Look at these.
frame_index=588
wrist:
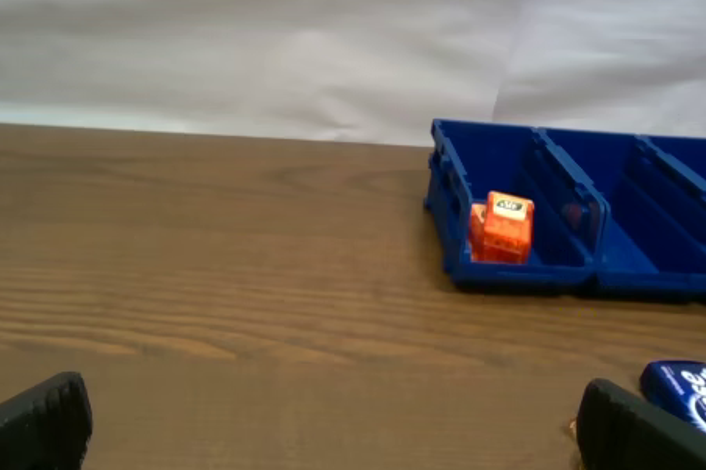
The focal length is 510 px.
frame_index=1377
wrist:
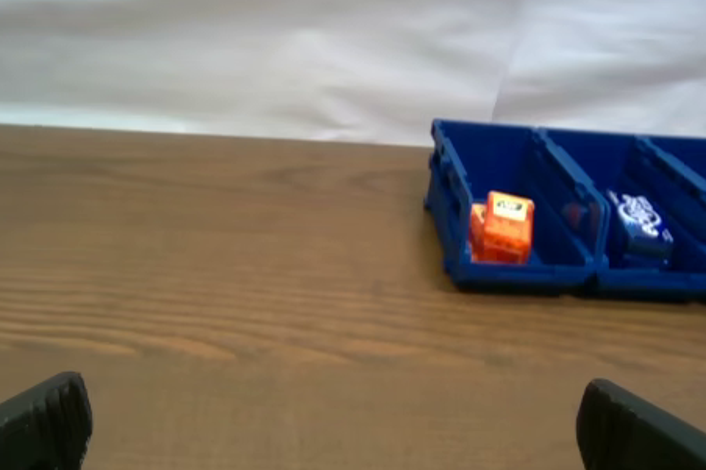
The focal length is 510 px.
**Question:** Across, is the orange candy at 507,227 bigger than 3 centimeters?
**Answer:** Yes

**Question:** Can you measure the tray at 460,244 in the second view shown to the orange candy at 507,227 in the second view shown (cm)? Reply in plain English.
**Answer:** Going straight from the tray at 460,244 in the second view shown to the orange candy at 507,227 in the second view shown covers 4.0 centimeters.

